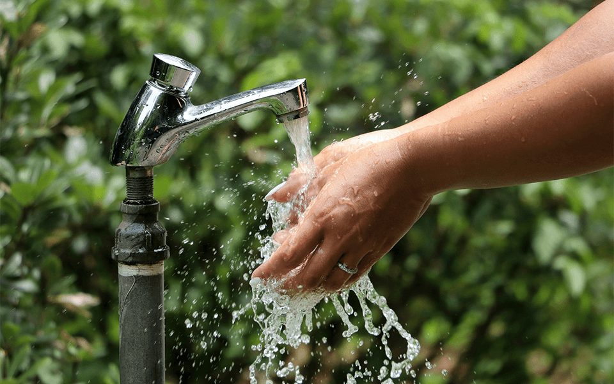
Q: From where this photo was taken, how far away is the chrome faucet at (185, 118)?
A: Approx. 71.2 centimetres.
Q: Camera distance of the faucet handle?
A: Approx. 69.4 centimetres.
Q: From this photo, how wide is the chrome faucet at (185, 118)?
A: Approx. 6.0 centimetres.
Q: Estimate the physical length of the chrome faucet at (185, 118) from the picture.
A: Approx. 14.6 centimetres.
